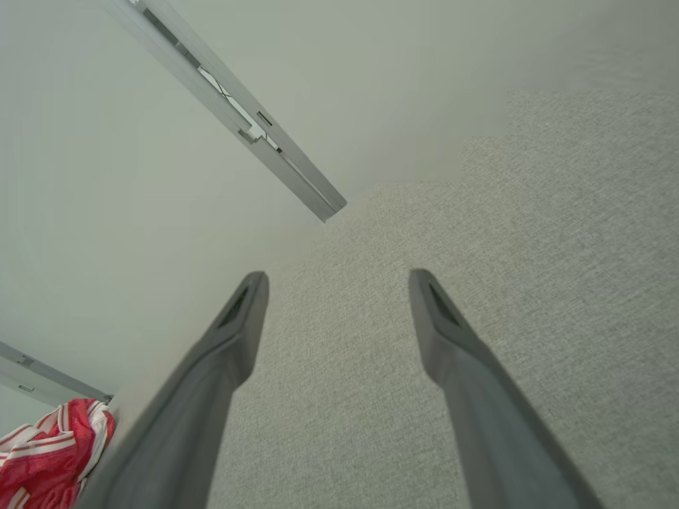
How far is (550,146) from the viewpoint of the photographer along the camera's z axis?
269mm

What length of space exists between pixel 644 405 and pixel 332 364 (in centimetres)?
18.1

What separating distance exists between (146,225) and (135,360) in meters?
0.495

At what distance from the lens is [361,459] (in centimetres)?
20.5

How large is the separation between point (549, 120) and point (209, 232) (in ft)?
2.298

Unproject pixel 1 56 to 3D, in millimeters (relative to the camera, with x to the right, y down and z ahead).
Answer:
(-610, -358, 572)

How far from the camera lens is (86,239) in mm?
791

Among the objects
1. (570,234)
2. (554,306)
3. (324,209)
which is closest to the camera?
(554,306)

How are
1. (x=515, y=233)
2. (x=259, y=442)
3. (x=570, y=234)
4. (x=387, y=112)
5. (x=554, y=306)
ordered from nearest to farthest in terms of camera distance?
(x=554, y=306) < (x=570, y=234) < (x=515, y=233) < (x=259, y=442) < (x=387, y=112)

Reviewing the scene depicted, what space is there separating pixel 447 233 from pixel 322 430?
171 millimetres

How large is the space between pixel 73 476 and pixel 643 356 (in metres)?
0.591

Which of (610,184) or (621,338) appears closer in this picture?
(621,338)

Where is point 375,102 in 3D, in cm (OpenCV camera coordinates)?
(6.9, -28.9, 66.5)

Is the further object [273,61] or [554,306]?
[273,61]

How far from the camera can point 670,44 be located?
260 mm

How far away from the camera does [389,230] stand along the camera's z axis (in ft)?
1.105

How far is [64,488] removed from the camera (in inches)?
15.83

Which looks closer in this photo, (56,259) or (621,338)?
(621,338)

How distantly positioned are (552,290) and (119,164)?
2.593 ft

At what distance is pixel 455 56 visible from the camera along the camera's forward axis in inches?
24.72

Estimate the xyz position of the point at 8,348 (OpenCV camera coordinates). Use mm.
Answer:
(-979, 279, 961)

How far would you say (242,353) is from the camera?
0.084 m

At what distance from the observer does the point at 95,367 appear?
3.421 ft
